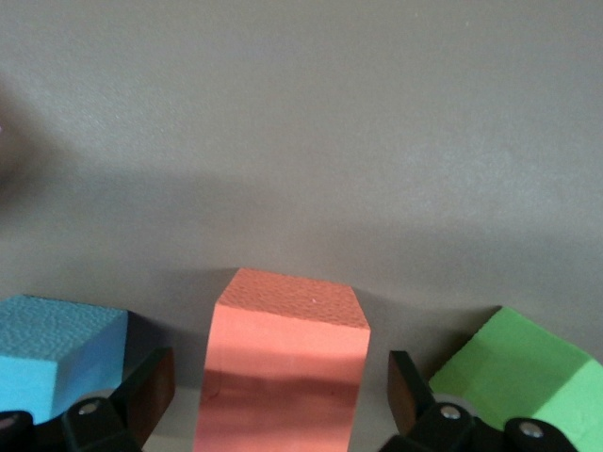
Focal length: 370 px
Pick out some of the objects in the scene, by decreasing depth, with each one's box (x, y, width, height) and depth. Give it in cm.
1. green foam block: [430, 308, 173, 144], 16.5 cm
2. blue foam block: [0, 296, 127, 128], 14.4 cm
3. red foam block: [194, 268, 176, 184], 13.5 cm

